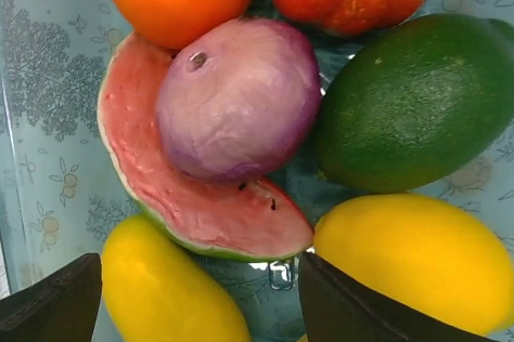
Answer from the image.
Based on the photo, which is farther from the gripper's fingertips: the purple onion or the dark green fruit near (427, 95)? The dark green fruit.
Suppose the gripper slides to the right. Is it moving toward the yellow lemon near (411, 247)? Yes.
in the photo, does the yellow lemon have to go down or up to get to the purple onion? Up.
